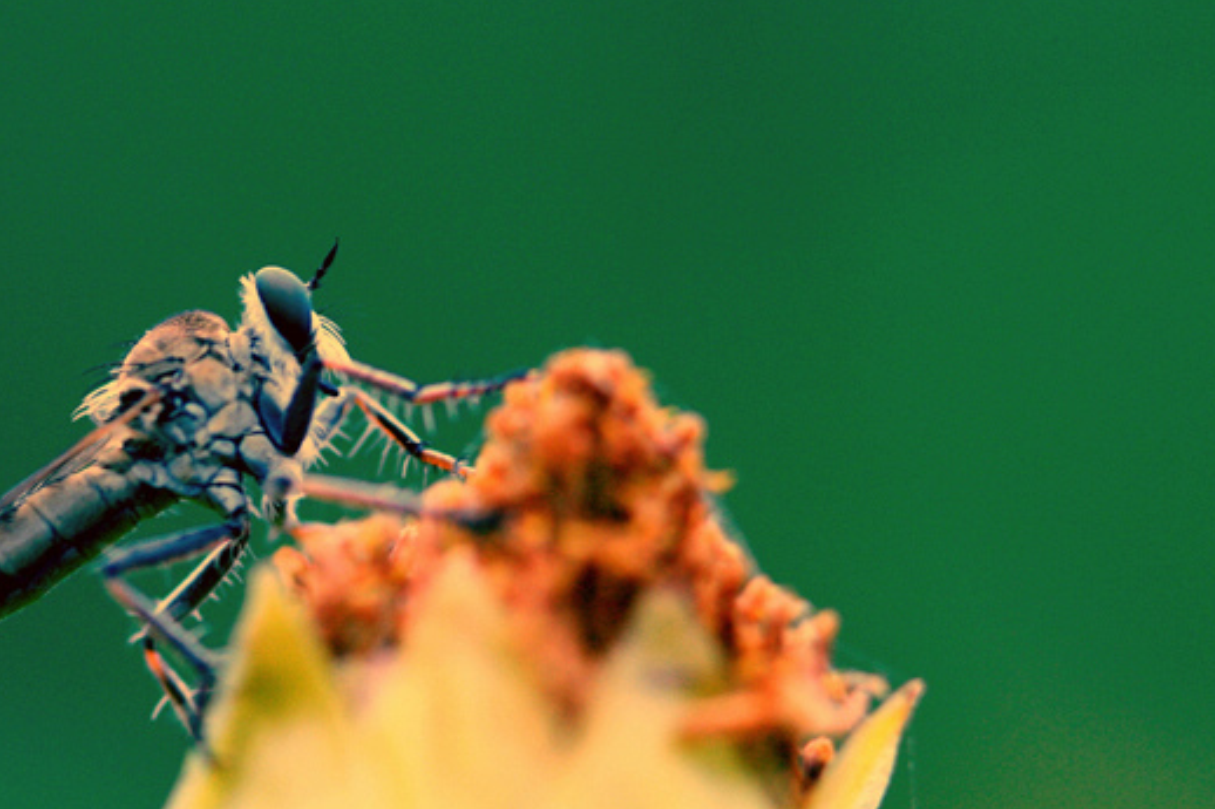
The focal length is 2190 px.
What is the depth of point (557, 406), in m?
0.048
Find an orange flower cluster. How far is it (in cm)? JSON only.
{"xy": [594, 561], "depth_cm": 4.7}
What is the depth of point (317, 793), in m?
0.046
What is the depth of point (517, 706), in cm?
4.5
